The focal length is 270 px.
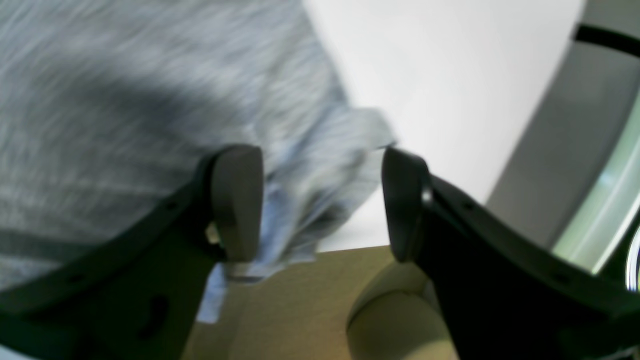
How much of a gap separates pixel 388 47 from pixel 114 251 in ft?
0.531

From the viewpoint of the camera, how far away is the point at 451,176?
0.789 feet

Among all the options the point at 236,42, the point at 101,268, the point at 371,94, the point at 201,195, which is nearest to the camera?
the point at 101,268

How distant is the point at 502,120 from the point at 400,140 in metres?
0.109

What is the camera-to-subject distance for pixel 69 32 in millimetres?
93

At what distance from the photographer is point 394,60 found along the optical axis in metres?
0.166

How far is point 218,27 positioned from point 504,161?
0.270 metres

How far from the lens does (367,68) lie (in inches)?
6.34

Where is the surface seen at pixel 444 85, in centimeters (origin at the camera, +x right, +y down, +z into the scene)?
(8.7, -6.6, 19.1)

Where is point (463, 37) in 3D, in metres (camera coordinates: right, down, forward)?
(0.094, -0.094, 0.179)

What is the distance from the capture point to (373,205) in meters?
0.216

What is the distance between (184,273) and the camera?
75 millimetres

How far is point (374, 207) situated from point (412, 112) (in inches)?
3.03

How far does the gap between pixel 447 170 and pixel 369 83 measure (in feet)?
0.382

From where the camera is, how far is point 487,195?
0.276m

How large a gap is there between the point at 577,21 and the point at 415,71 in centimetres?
16.2

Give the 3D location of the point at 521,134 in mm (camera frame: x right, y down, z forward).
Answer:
(188, -43, 255)

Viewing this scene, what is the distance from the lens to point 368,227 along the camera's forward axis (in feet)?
0.743

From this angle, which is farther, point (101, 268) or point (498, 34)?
point (498, 34)

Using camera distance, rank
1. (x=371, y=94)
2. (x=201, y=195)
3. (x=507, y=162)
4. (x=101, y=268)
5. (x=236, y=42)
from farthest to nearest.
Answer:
(x=507, y=162)
(x=371, y=94)
(x=236, y=42)
(x=201, y=195)
(x=101, y=268)

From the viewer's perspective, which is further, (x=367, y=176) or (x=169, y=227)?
(x=367, y=176)

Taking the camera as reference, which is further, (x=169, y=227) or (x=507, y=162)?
(x=507, y=162)

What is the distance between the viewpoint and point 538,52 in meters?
0.214
